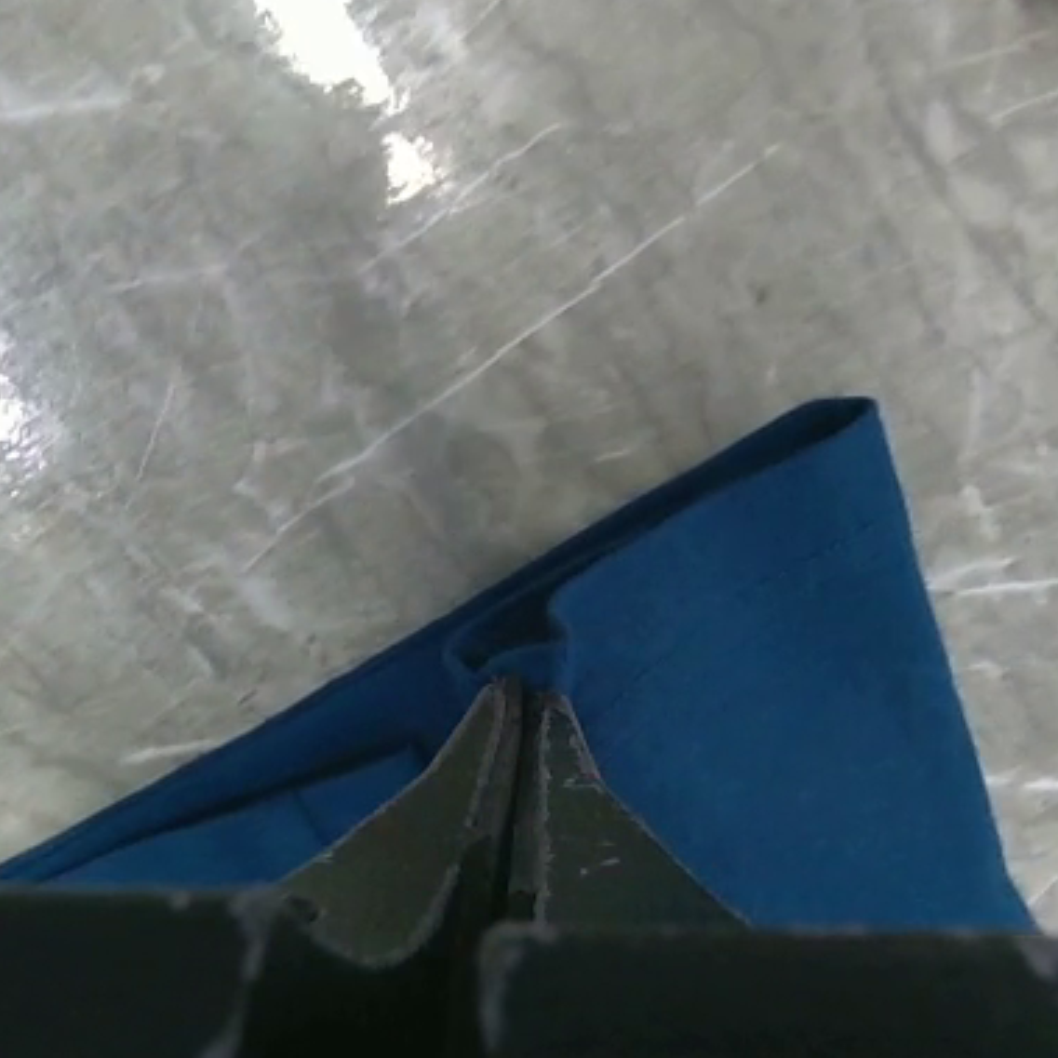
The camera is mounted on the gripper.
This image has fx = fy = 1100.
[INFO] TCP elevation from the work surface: 42mm
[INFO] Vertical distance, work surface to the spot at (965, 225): 0mm
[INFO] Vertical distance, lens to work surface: 173mm
